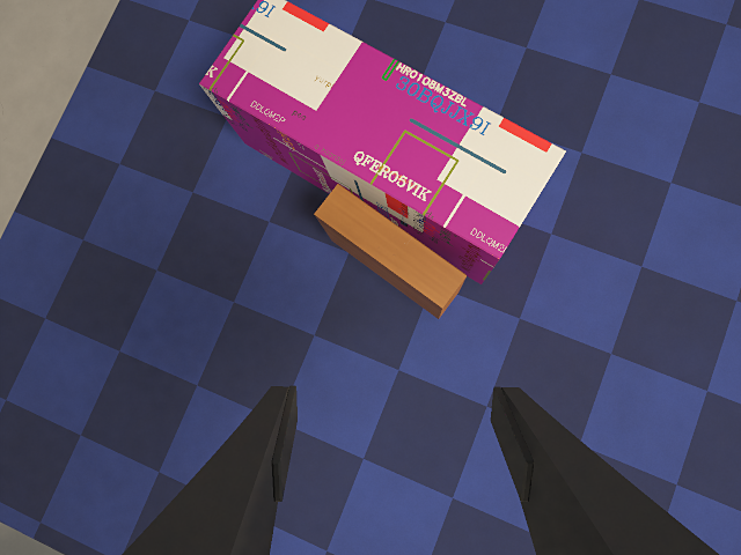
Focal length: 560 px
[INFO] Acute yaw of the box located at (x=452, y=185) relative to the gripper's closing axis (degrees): 32
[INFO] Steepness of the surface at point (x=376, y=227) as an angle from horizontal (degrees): 0
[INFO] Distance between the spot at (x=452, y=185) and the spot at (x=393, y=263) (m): 0.052
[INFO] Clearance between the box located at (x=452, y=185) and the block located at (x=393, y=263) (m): 0.004
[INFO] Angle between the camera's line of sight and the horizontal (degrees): 79
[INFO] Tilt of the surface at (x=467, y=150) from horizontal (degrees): 0
